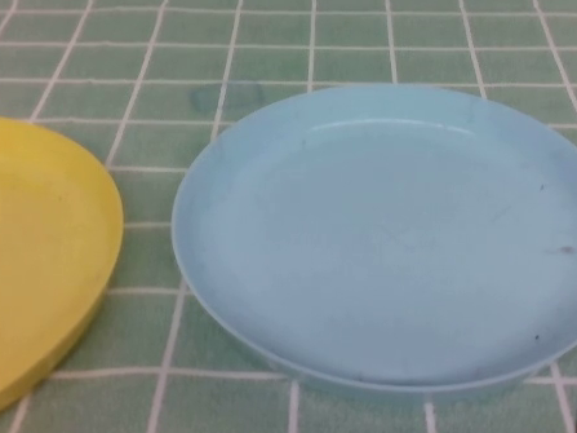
From the lens, the light blue plate at column 400, row 235 is about 0.34 m away.
The image puts the spot at pixel column 456, row 332 at a depth of 0.30 m.
The distance of the yellow plate at column 1, row 259 from the light blue plate at column 400, row 235 is about 0.17 m.
The distance from the camera to the yellow plate at column 1, row 259 is 0.34 m.
The spot at pixel column 523, row 252 is at a depth of 0.33 m.
The nearer to the camera, of the spot at pixel column 506, row 44 and the spot at pixel column 208, row 283, is the spot at pixel column 208, row 283.
Measured point to point, the spot at pixel column 367, row 383 and the spot at pixel column 407, row 367 are 0.03 m apart.
The depth of the spot at pixel column 407, row 367 is 0.29 m.
